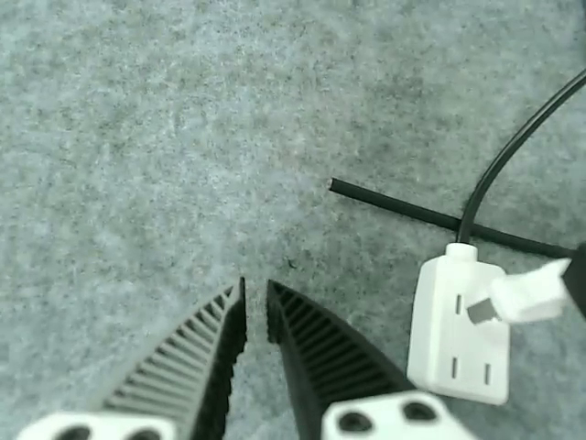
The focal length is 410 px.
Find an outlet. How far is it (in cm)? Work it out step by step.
Position in the image: (459, 357)
Edge pixels: (456, 396), (471, 246)
Span in the image = sqrt((471 - 456)**2 + (396 - 246)**2) = 151 px
Actual span ~ 5.5 cm
Distance = focal length * actual span / span in the image = 410 * 5.5 / 151 = 14.9 cm
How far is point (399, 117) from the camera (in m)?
0.18
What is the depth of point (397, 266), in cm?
16.9
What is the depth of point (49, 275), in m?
0.16
